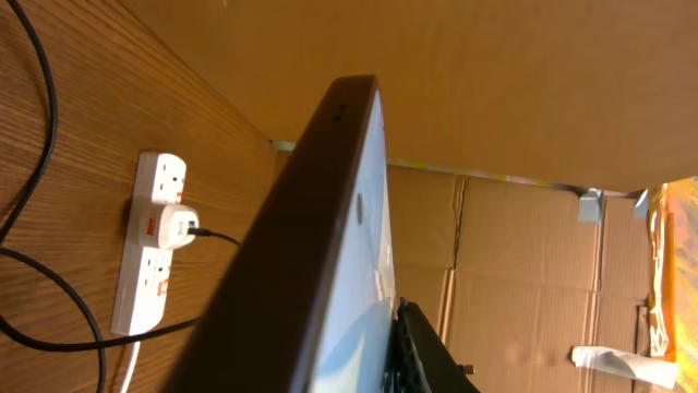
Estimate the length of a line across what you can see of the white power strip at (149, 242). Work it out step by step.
True size ≈ 20.2 cm
Edge pixels: (135, 333), (164, 154)
Size in the image = √((164 − 135)² + (333 − 154)²) = 181 px
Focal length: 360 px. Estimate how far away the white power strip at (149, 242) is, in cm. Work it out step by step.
Distance from the camera = focal length × true size ÷ size in the image = 360 × 20.2 ÷ 181 = 40.2 cm
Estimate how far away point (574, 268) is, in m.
0.742
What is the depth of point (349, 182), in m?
0.064
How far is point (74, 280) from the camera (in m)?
0.330
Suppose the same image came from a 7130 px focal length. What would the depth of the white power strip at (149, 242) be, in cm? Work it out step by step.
Distance from the camera = focal length × true size ÷ size in the image = 7130 × 20.2 ÷ 181 = 795.7 cm
